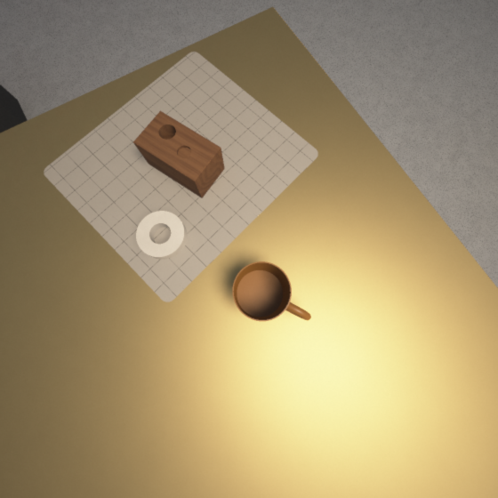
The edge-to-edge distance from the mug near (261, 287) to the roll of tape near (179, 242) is 0.10 m.
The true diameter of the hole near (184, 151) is 0.02 m.
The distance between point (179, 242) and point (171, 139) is 0.15 m.
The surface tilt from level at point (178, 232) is 0°.
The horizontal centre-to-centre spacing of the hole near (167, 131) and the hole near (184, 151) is 0.04 m.
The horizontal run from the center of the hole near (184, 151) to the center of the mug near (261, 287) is 0.22 m.
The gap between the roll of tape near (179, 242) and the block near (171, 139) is 0.05 m.
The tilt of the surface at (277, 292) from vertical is 89°.
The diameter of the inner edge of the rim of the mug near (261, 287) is 0.07 m.
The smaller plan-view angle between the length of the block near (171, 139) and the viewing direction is 56°.
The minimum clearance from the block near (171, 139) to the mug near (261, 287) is 0.14 m.
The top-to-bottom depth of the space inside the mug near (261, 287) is 0.07 m.
